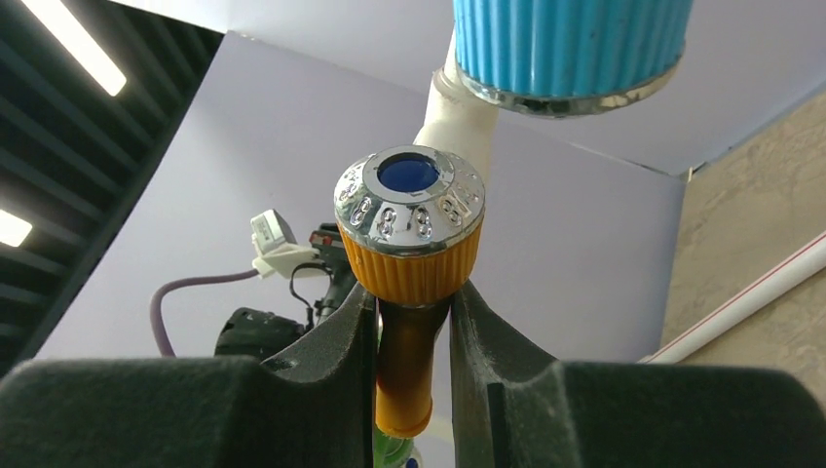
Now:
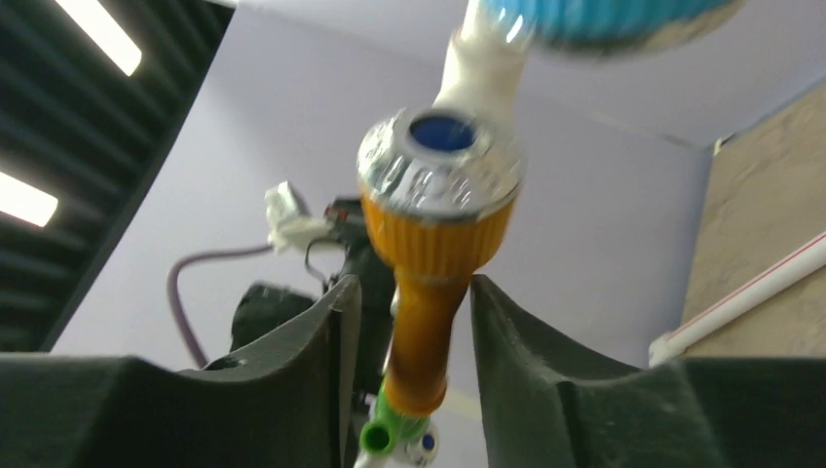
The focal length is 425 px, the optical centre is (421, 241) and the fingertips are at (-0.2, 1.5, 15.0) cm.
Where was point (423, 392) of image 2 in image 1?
[407, 413]
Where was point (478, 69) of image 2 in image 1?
[457, 107]
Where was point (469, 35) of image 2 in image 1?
[453, 75]
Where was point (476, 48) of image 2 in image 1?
[455, 88]
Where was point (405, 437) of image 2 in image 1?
[389, 460]
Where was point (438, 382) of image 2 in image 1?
[422, 405]
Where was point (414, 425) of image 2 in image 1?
[398, 448]
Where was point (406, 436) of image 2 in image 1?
[390, 459]
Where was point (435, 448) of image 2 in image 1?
out of view
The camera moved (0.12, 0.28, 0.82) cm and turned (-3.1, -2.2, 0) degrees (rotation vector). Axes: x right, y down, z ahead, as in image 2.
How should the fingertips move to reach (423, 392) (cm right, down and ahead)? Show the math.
Match in image 1: (407, 413)
Lens distortion: small
Without the rotation = (407, 413) rotated by (3.1, 2.2, 0) degrees = (423, 387)
Shift in y = 387 - 392 = -5 px, too small to triangulate
Depth ≈ 13.0 cm
Right of the camera = (x - centre x) · depth / focal length = (423 - 421) · 13.0 / 425 = 0.1 cm
Down from the camera = (y - centre y) · depth / focal length = (392 - 241) · 13.0 / 425 = 4.6 cm
From the fingertips = (right, down, depth) - fingertips = (0.1, 4.6, 13.0) - (-0.2, 1.5, 15.0) = (0.3, 3.1, -2.0) cm
Is that point where the fingertips would close? maybe
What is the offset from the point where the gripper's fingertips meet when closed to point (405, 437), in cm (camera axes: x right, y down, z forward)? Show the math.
Match in image 1: (389, 460)
Lens distortion: small
Without the rotation = (389, 460) rotated by (3.1, 2.2, 0) degrees = (406, 431)
Shift in y = 431 - 437 = -6 px, too small to triangulate
Depth ≈ 25.4 cm
Right of the camera = (x - centre x) · depth / focal length = (405 - 421) · 25.4 / 425 = -1.0 cm
Down from the camera = (y - centre y) · depth / focal length = (437 - 241) · 25.4 / 425 = 11.7 cm
From the fingertips = (right, down, depth) - fingertips = (-1.0, 11.7, 25.4) - (-0.2, 1.5, 15.0) = (-0.8, 10.2, 10.4) cm
Is that point where the fingertips would close? no
